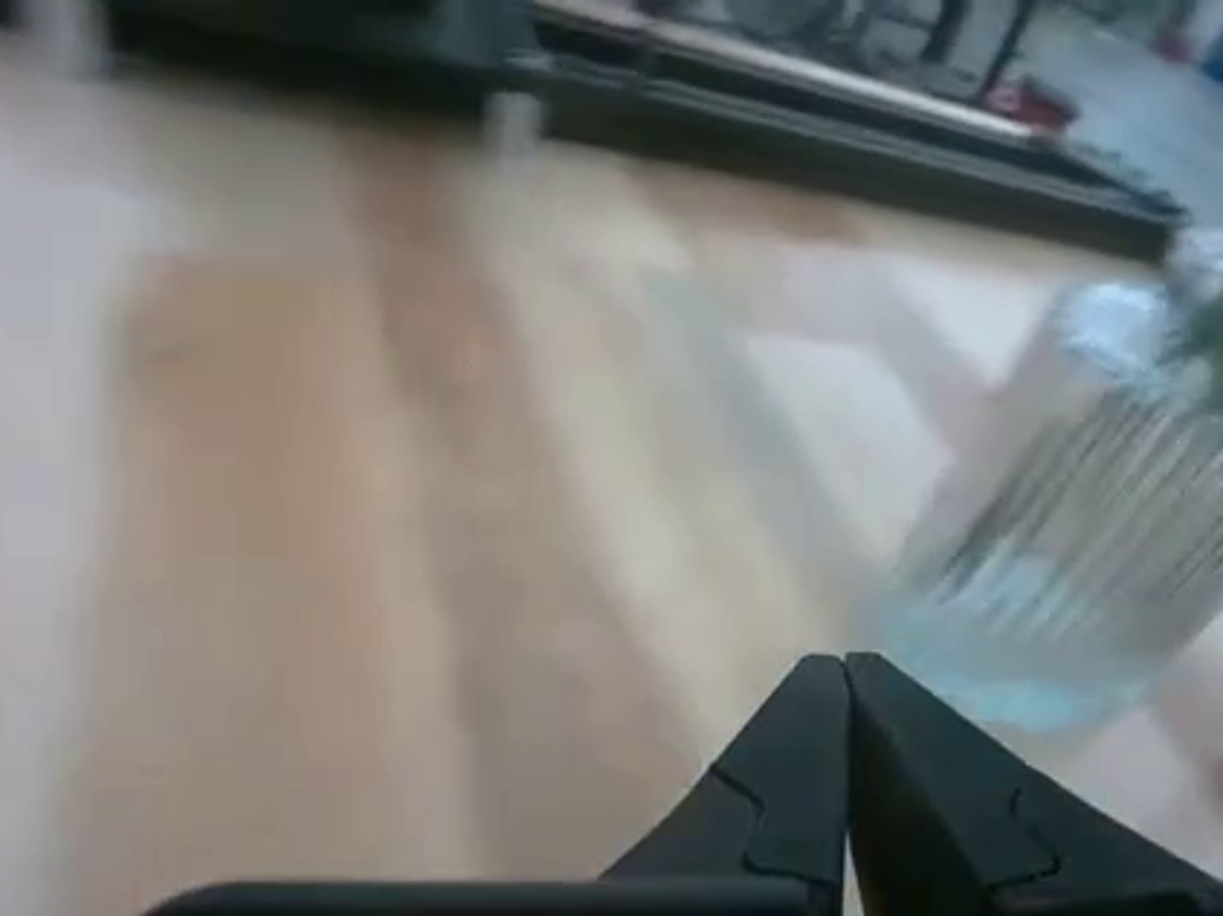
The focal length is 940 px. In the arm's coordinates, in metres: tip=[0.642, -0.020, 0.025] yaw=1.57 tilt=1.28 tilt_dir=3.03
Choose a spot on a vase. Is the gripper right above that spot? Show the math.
Vase: at (1131, 488)
Spot straight below the gripper: (732, 849)
Error right in the picture ~ 0.046 m
Error up in the picture ~ 0.042 m
Picture right, in the arm's axes = (cos(yaw), sin(yaw)) = (cos(1.57), sin(1.57)) = (0.001, 1.000)
Picture up, in the arm's axes = (-sin(yaw), cos(yaw)) = (-1.000, 0.001)
Move = error right * picture right + error up * picture up = 0.046 * (0.001, 1.000) + 0.042 * (-1.000, 0.001) = (-0.042, 0.046) m
Goal = tip + move = (0.642, -0.020) + (-0.042, 0.046) = (0.600, 0.026) m
Distance to move = sqrt((-0.042)**2 + 0.046**2) = 0.062 m
Lined up (within 0.02 m)? 0.062 >= 0.02, so no
